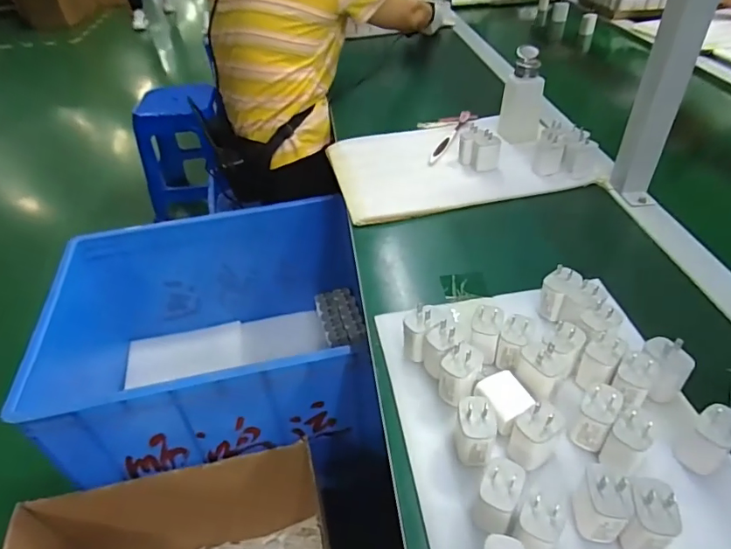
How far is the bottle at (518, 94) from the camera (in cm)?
83.7
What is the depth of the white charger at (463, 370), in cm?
46.6
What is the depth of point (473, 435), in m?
0.406
